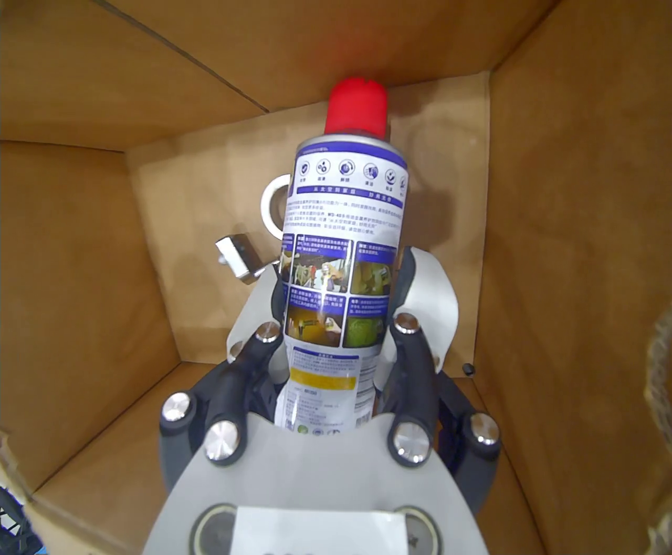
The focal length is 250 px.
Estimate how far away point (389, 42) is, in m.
0.113
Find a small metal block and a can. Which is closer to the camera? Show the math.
Small metal block: at (237, 258), depth ≈ 19.0 cm
Can: at (344, 211), depth ≈ 10.6 cm
Comparison: 10.6 < 19.0
Answer: can
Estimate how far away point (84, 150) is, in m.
0.179
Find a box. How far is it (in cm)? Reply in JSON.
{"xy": [79, 252], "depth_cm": 17.7}
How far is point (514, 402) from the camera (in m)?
0.136
